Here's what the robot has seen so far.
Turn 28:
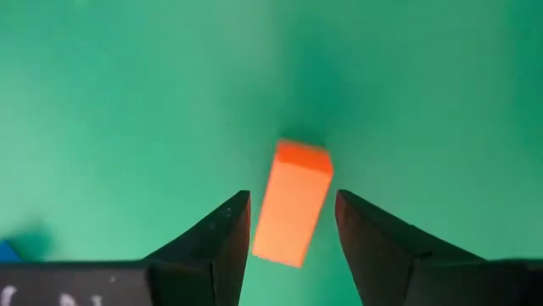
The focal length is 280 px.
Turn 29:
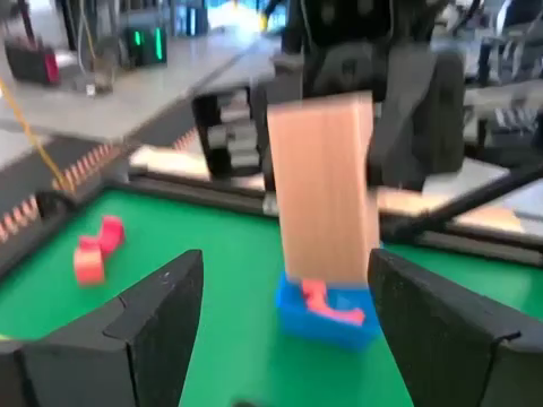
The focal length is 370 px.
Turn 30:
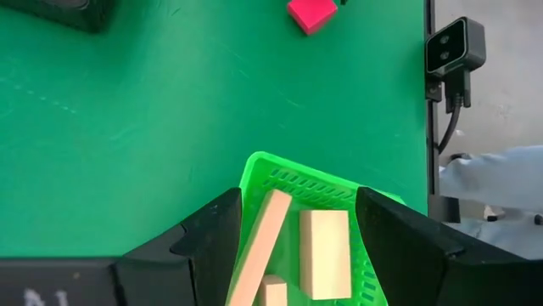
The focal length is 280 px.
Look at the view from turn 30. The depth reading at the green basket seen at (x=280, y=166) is 17 centimetres.
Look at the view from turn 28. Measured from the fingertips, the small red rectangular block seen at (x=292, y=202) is 2 centimetres away.
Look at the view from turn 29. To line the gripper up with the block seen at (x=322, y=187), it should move 1 centimetre right and 2 centimetres up.
